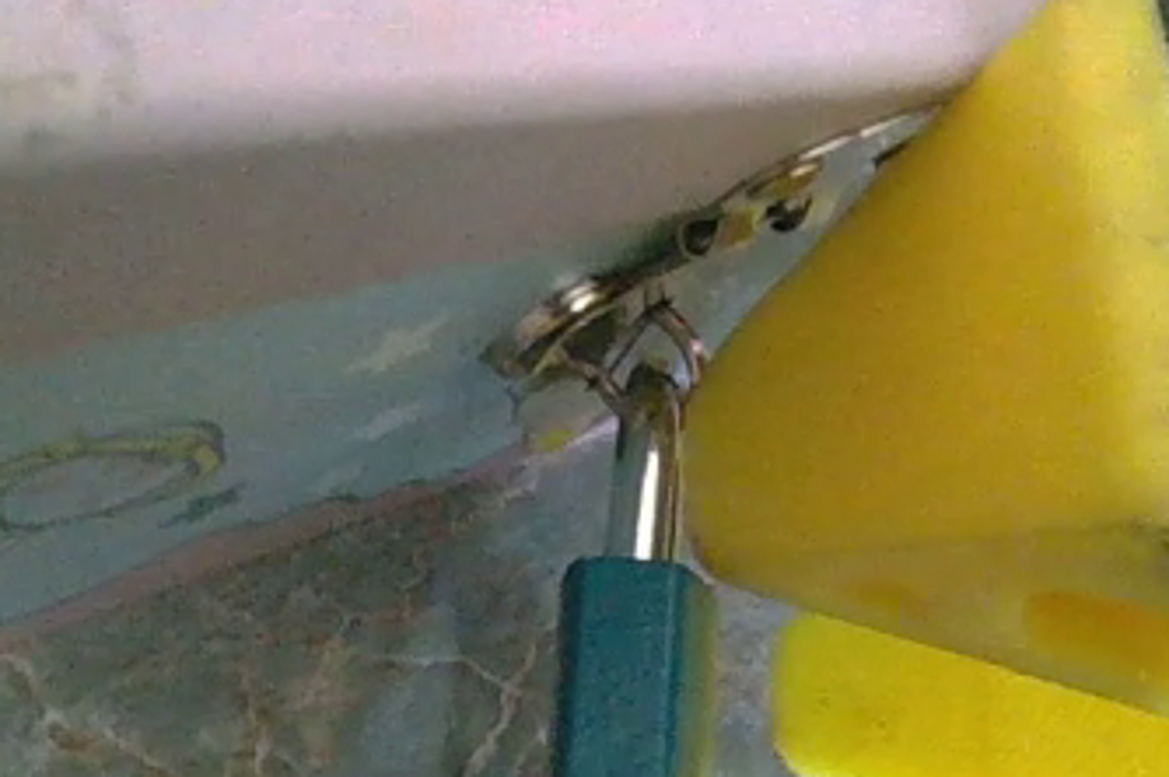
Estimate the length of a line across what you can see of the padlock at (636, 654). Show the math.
Real size ≈ 1.0 cm
Edges: (561, 648), (711, 661)
Size in pixels = √((711 − 561)² + (661 − 648)²) = 151 px
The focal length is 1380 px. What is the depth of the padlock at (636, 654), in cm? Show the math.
Depth = focal length × real size ÷ size in pixels = 1380 × 1.0 ÷ 151 = 9.1 cm
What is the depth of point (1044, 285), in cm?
7.0
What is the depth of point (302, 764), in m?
0.119
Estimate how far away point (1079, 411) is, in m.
0.066
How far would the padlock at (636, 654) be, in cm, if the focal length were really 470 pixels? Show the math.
Depth = focal length × real size ÷ size in pixels = 470 × 1.0 ÷ 151 = 3.1 cm
